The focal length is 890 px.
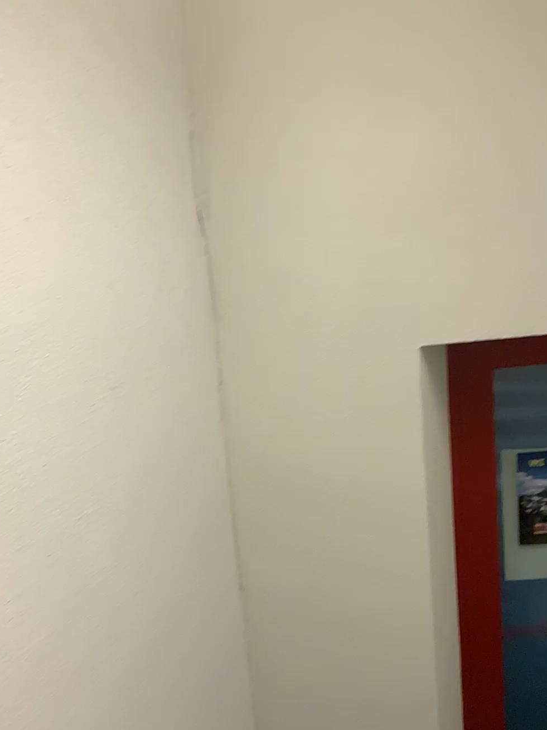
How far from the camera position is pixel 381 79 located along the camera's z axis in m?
2.13

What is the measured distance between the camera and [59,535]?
5.23 ft

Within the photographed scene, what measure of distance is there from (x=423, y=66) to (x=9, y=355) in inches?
48.7

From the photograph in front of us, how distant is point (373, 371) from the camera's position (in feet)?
7.37

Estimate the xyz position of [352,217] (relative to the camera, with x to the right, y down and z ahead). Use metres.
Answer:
(0.19, -0.36, 2.18)

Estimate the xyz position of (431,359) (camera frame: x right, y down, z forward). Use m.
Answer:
(0.44, -0.01, 2.46)

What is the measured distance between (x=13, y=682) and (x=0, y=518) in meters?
0.28

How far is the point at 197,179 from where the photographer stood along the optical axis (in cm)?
214

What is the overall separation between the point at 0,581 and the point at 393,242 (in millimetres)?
1248

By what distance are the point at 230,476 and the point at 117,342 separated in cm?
61

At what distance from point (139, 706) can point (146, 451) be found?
54cm

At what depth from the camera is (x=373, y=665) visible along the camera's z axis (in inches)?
93.6

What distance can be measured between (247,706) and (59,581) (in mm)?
1013

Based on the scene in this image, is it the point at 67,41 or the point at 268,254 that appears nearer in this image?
the point at 67,41

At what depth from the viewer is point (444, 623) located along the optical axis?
2.69 meters

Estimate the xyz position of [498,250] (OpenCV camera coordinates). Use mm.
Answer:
(556, -281, 2213)

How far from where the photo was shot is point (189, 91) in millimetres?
2104

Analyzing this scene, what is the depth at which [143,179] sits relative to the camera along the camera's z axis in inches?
76.2

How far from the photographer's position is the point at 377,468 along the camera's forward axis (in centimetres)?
228
